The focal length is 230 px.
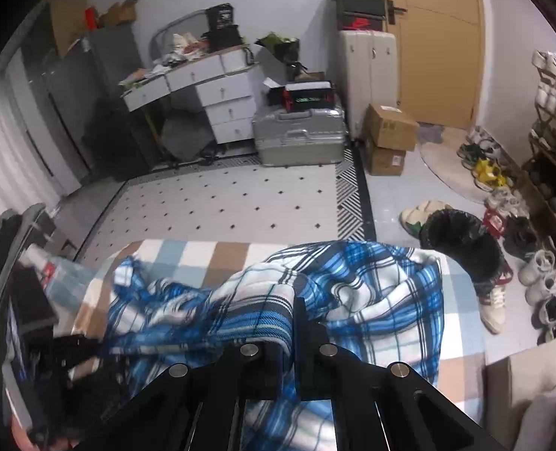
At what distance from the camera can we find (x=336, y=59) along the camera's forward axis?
1.24 m

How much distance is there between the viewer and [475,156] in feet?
3.30

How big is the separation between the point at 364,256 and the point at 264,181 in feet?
3.23

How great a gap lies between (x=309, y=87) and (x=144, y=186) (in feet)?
4.42

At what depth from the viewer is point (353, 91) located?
1.04 metres

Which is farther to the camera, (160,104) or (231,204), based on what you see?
(160,104)

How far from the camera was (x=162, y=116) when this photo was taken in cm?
153.6

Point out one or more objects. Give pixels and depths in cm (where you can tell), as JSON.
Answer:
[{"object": "shirt", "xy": [375, 289], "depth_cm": 25.7}, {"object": "white desk", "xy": [222, 92], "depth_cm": 119.5}, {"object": "black-lined bin", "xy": [458, 238], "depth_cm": 51.1}, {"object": "shoe rack", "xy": [555, 152]}, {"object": "silver suitcase", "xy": [298, 136], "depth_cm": 109.7}]

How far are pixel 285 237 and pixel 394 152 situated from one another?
2.141 feet

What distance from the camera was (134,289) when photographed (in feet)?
1.07

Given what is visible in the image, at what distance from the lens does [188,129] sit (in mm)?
1539

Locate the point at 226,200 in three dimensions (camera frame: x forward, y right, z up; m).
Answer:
(1.172, -0.266, 0.133)

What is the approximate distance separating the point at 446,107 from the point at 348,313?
1.98 meters

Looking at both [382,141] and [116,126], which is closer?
[382,141]

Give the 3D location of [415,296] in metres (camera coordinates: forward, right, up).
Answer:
(0.231, 0.164, -0.083)

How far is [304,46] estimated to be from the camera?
1.25 meters

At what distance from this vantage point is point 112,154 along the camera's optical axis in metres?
1.56

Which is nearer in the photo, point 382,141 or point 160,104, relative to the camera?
point 382,141
